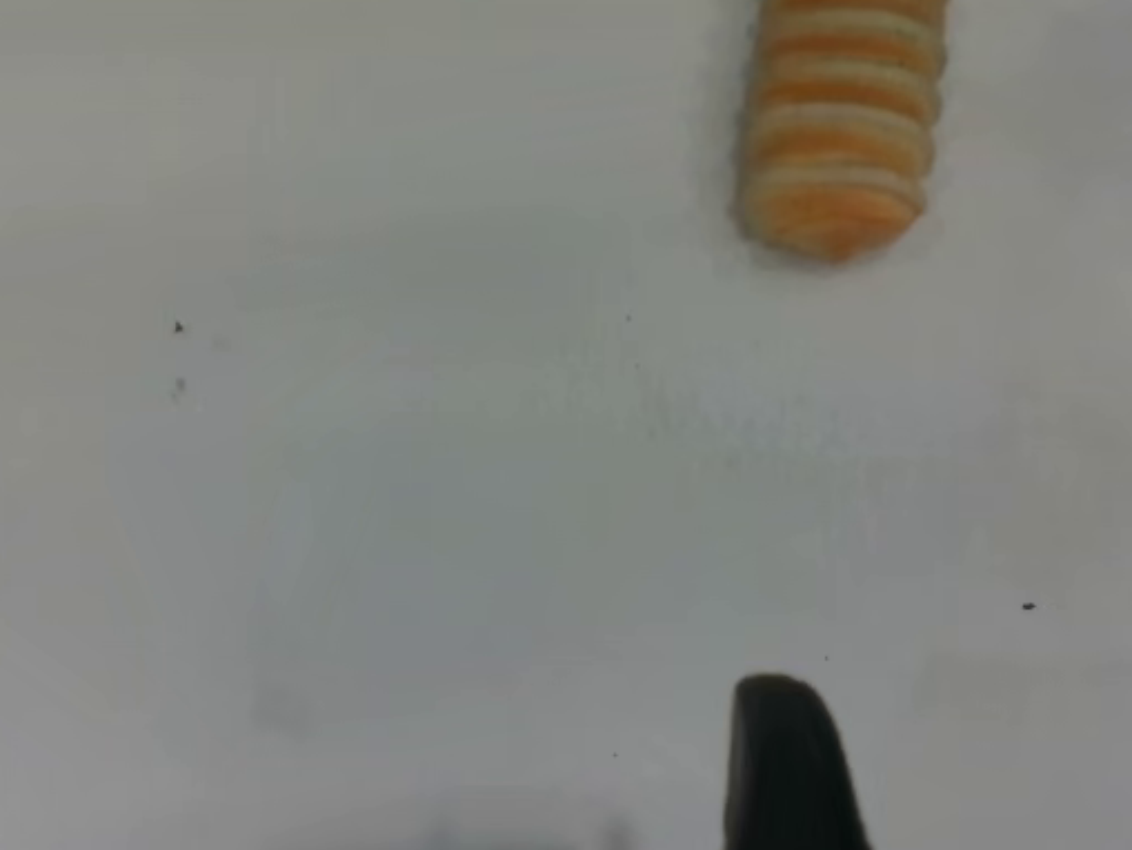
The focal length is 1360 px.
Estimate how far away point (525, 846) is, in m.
0.42
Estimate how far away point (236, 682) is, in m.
0.44
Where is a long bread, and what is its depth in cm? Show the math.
Pixel: (841, 76)
Edge pixels: (751, 72), (939, 95)
Apparent size = √((939 - 751)² + (95 - 72)²) = 189 px
True size ≈ 6.3 cm
Depth = focal length · true size / apparent size = 1360 · 6.3 / 189 = 45.3 cm
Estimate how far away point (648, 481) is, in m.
0.46
